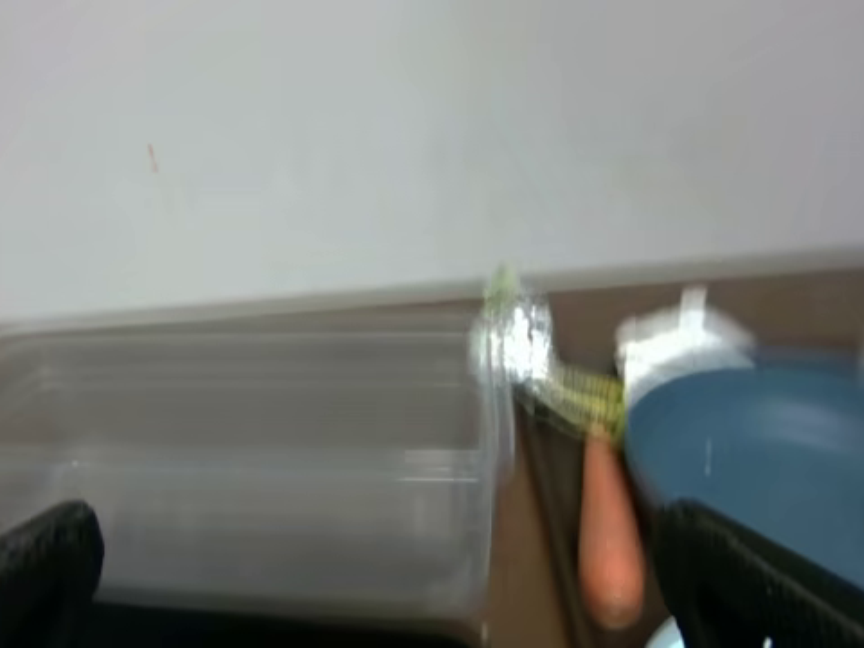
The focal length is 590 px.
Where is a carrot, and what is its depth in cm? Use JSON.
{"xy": [611, 566], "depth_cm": 26.5}
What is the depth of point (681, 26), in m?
0.52
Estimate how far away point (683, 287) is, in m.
0.60
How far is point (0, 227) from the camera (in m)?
0.59
